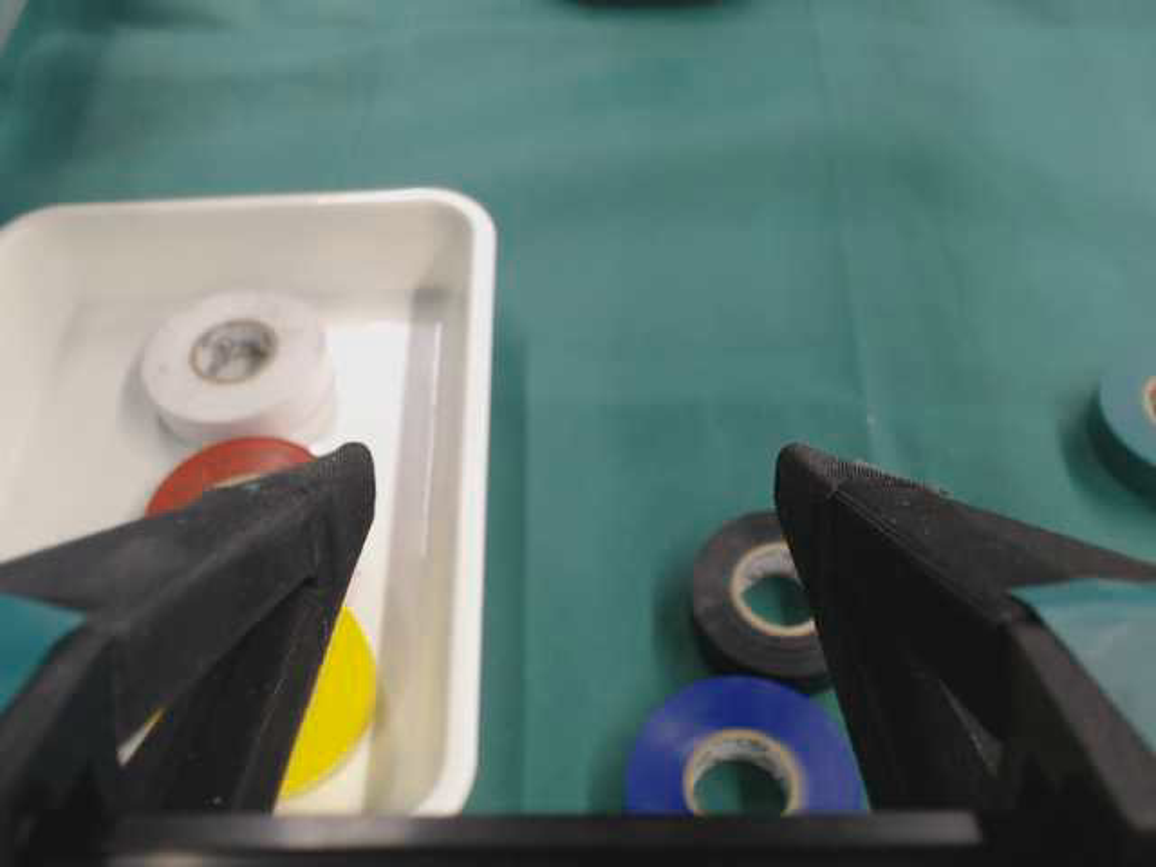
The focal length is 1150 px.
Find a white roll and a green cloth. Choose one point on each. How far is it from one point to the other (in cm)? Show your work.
White roll: pixel (239, 365), depth: about 49.7 cm
Green cloth: pixel (849, 226), depth: about 55.1 cm
Difference in the image plane: about 28.6 cm
Depth difference = 55.1 - 49.7 = 5.4 cm
Total distance = sqrt(difference in the image plane^2 + depth difference^2) = sqrt(28.6^2 + 5.4^2) = 29.1 cm
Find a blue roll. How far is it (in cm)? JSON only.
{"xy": [752, 721], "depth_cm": 38.2}
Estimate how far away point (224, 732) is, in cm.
12.9
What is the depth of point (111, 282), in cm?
53.1
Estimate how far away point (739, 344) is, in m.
0.51
